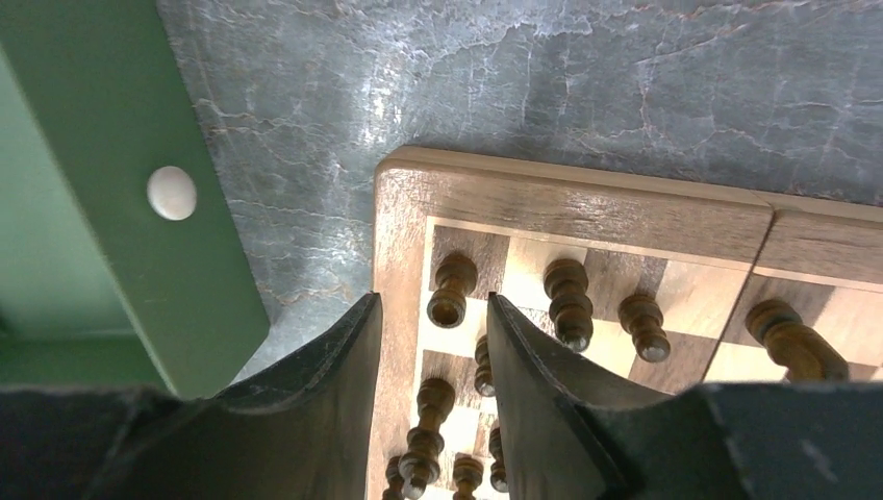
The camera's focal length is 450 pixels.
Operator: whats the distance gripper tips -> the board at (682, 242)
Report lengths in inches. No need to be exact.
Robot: 4 inches
